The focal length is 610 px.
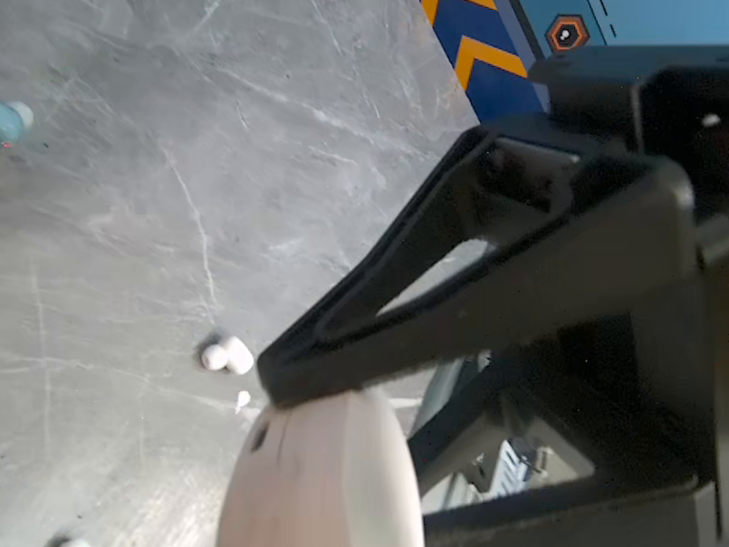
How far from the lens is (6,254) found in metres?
0.261

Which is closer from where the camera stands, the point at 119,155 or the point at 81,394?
the point at 81,394

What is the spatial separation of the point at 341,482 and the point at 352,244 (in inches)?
14.26

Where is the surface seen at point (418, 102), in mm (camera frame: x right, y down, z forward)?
(53, -155, 587)

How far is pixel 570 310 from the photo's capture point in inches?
4.23

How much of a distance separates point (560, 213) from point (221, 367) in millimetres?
253

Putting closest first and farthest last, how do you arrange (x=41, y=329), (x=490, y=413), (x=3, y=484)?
(x=490, y=413)
(x=3, y=484)
(x=41, y=329)

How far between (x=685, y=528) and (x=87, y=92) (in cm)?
30.8

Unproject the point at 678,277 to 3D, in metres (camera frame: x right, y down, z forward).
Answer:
(0.054, 0.000, 0.104)

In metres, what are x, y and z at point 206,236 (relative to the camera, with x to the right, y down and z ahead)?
(-0.089, -0.020, 0.345)

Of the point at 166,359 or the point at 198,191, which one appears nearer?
the point at 166,359

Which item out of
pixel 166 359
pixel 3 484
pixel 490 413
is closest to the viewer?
pixel 490 413

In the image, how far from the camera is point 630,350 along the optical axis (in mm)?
141

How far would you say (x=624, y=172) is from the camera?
0.105 meters

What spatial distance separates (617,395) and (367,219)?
0.333 metres

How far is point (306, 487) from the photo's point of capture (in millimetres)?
93

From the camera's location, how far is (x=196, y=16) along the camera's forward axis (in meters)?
0.383

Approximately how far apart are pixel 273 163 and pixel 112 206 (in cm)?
12.5

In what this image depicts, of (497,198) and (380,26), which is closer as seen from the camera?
(497,198)

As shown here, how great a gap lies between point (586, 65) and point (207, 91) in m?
0.289

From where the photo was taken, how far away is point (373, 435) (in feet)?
0.344

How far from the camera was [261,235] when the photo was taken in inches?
14.92

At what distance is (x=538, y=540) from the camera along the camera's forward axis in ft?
0.421
